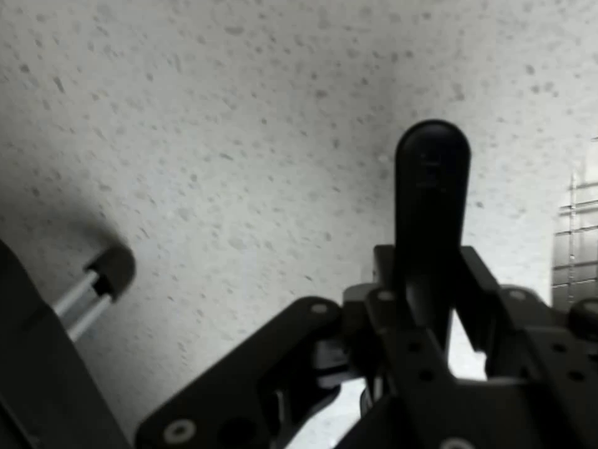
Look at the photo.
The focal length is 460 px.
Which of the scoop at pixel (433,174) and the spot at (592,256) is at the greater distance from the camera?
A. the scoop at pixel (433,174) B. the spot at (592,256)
B

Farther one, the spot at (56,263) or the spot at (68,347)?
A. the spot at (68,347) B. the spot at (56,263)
B

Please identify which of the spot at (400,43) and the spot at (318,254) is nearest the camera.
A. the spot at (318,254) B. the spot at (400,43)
B

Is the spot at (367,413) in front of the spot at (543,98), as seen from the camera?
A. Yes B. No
A

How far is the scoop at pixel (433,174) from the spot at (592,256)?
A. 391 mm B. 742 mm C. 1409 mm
A

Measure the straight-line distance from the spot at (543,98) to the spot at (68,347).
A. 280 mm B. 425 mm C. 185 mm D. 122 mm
C

